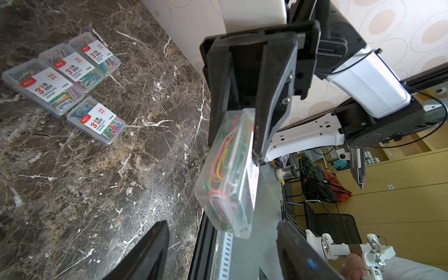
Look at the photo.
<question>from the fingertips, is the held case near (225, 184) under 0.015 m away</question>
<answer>no</answer>
